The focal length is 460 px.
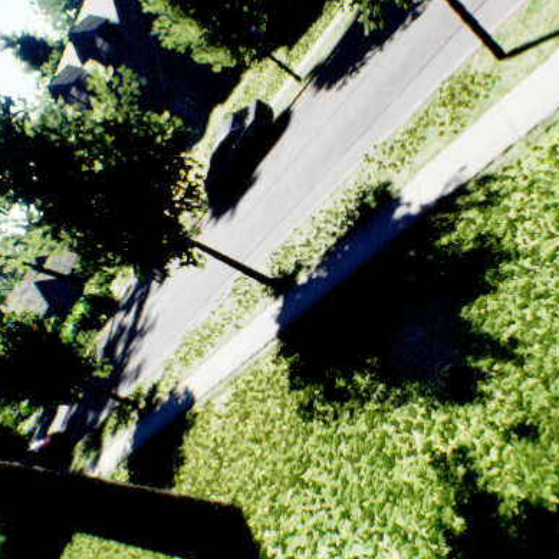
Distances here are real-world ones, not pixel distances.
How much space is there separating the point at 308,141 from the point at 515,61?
26.7 ft

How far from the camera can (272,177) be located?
16.0 m

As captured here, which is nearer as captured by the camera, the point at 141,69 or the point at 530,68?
the point at 530,68

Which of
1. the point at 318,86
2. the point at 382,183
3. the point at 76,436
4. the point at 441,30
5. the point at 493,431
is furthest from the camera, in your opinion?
the point at 76,436

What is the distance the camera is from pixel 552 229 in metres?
4.74

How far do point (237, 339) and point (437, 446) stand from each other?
7.40 meters

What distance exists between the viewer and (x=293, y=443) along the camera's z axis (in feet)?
22.7

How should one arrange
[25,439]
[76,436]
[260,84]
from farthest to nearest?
1. [260,84]
2. [76,436]
3. [25,439]

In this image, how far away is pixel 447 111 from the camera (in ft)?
25.9

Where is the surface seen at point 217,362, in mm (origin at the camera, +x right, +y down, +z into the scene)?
(-1487, 2089, 11921)

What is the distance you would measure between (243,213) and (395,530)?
45.1 ft

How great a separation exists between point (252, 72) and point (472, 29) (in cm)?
2366

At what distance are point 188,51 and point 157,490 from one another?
3282cm

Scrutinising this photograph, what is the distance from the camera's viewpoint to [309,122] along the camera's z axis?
603 inches

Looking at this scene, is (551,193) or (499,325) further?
(551,193)

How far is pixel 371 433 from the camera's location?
5491mm

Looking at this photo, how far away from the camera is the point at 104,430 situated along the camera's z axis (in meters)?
18.8

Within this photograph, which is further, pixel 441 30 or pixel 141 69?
pixel 141 69

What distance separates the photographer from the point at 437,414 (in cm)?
473

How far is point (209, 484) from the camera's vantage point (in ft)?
28.9

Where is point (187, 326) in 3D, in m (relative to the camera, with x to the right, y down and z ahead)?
(-3.04, 1.60, 16.28)

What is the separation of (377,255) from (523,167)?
2.79m

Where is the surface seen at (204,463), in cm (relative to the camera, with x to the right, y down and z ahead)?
(-143, 366, 947)
